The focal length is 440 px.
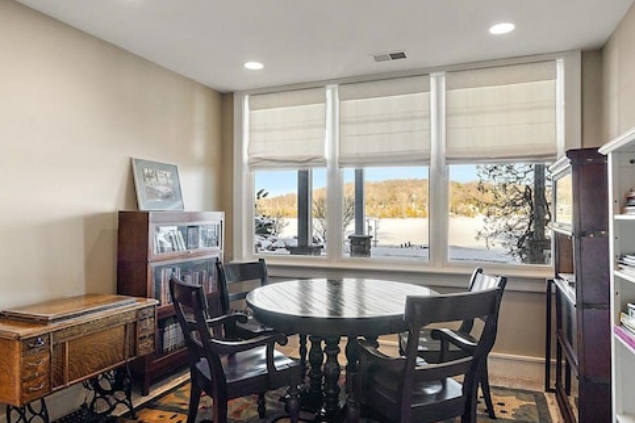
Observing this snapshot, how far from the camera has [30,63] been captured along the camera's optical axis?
9.33 feet

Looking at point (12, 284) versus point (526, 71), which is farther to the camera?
point (526, 71)

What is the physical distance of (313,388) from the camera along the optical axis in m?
2.90

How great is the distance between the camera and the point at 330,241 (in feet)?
14.4

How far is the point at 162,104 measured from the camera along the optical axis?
3.96 metres

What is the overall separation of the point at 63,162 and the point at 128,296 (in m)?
1.05

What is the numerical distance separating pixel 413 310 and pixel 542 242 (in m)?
2.41

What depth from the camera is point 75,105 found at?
3.14 metres

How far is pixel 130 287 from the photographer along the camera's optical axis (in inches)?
132

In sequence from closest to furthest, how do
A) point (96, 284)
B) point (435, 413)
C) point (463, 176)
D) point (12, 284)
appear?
point (435, 413)
point (12, 284)
point (96, 284)
point (463, 176)

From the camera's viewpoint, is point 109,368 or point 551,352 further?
point 551,352

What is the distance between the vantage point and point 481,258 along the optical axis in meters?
3.90

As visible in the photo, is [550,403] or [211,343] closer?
[211,343]

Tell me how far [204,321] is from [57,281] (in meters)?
1.46

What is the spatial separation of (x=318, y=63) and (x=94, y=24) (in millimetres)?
1733

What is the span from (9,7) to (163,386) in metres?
2.76

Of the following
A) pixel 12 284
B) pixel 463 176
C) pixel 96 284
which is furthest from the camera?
pixel 463 176

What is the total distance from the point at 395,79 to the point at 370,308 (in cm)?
248

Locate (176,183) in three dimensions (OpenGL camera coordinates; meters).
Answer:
(-1.28, 0.26, -4.07)

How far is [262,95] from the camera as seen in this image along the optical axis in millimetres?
4657

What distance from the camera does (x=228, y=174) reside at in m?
4.81

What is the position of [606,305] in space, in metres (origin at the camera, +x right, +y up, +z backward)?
(1.47, -0.48, -2.22)

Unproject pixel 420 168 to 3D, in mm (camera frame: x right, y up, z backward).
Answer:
(956, 396, -4101)
